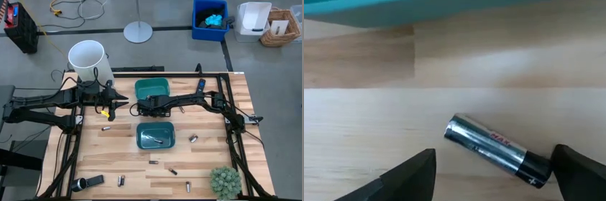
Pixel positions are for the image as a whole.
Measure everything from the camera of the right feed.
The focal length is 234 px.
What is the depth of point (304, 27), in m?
0.111
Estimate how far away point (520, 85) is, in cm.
9.7
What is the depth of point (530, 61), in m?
0.095
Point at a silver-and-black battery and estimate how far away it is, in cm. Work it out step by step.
Position in the image: (497, 151)
Edges: (448, 123), (549, 177)
Size in pixels = sqrt((549 - 448)^2 + (177 - 123)^2) = 115 px
Real size ≈ 4.9 cm
Distance from the camera = focal length * real size / size in pixels = 234 * 4.9 / 115 = 10.0 cm
